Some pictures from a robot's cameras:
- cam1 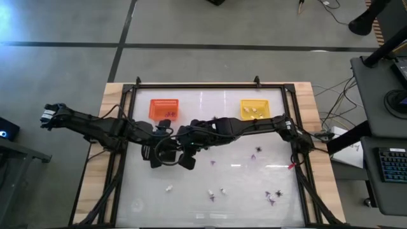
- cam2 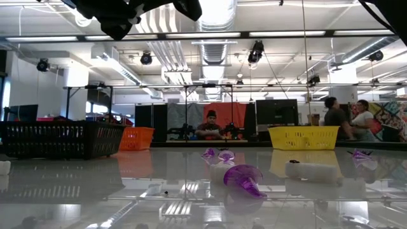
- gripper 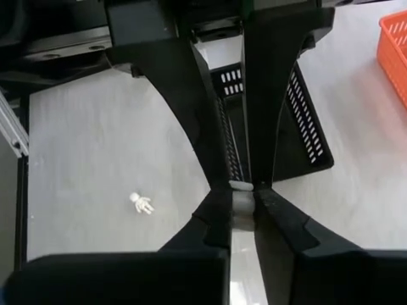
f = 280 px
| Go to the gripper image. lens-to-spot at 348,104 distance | 34.6 cm. |
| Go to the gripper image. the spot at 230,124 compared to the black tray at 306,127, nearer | The black tray at 306,127. |
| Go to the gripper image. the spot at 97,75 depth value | 45.2 cm. |
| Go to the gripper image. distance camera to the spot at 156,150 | 38.3 cm. |
